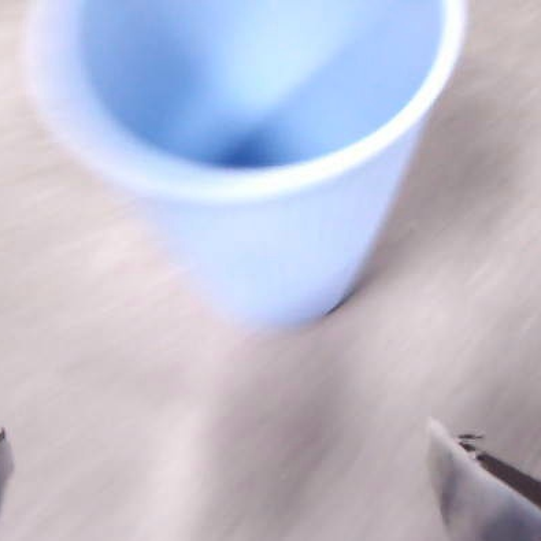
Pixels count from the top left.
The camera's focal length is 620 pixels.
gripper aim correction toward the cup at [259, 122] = 1 cm right, 6 cm up
